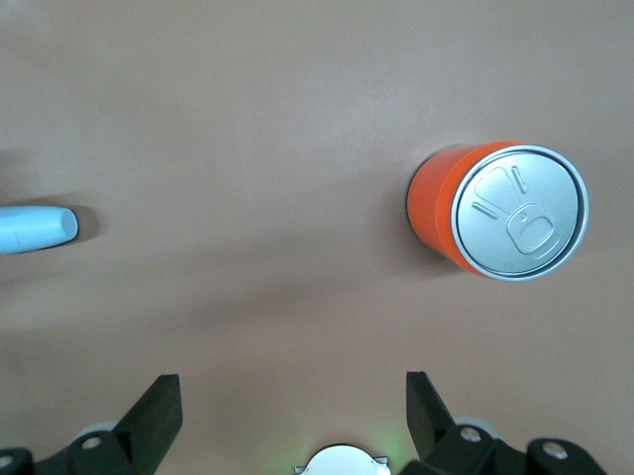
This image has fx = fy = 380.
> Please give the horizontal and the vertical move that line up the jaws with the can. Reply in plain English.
0.230 m to the right and 0.063 m up in the tool frame.
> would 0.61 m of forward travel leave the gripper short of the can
No.
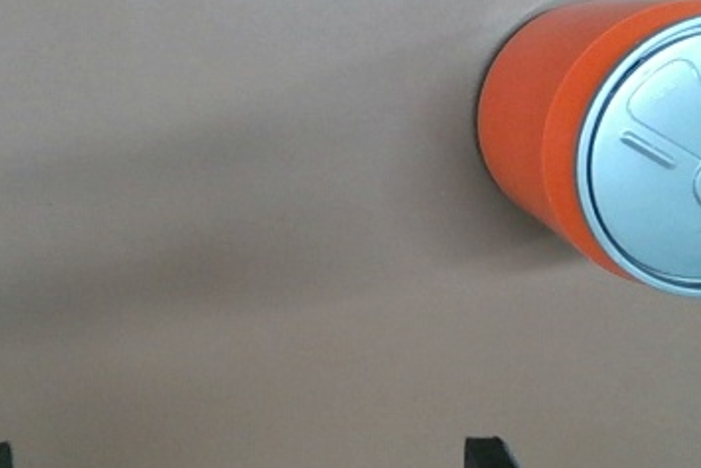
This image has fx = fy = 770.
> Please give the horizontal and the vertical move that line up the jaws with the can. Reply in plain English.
0.234 m to the right and 0.050 m up in the tool frame.
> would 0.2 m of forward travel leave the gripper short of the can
Yes.
